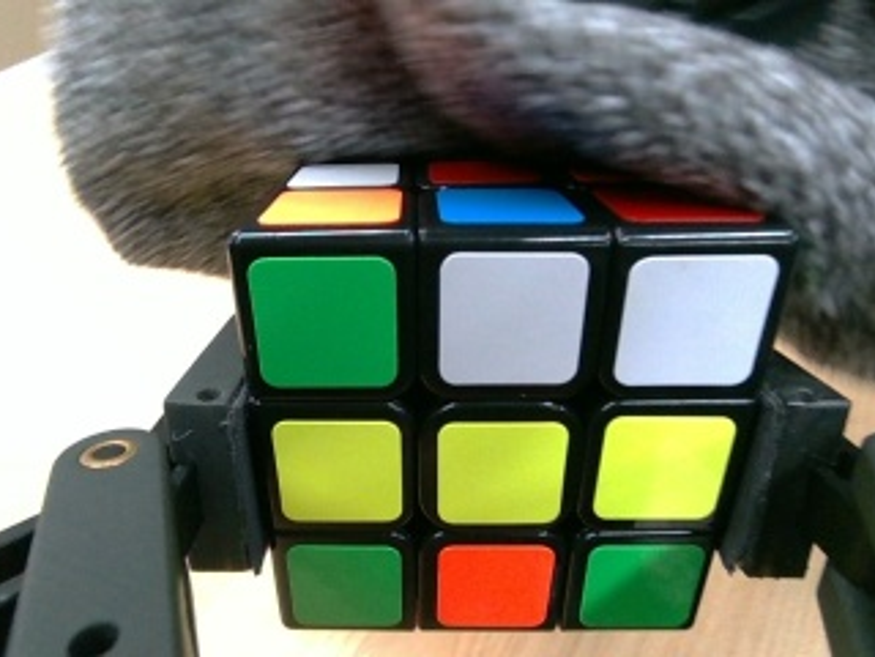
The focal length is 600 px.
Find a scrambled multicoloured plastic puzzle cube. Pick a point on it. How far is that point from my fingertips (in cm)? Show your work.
Where the fingertips would meet: at (465, 338), depth ≈ 11.2 cm
Scrambled multicoloured plastic puzzle cube: at (507, 318), depth ≈ 6.7 cm
Ahead = object depth - fingertip depth = 6.7 - 11.2 = -4.5 cm
Right of the fingertips ≈ 0.1 cm
Down from the fingertips ≈ -0.3 cm
Straight-line distance = √(ahead² + right² + down²) = √((-4.5)² + 0.1² + (-0.3)²) = 4.5 cm
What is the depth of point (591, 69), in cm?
7.5
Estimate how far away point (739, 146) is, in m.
0.075
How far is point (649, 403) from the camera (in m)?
0.072
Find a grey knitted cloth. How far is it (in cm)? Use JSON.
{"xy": [829, 130], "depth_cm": 7.6}
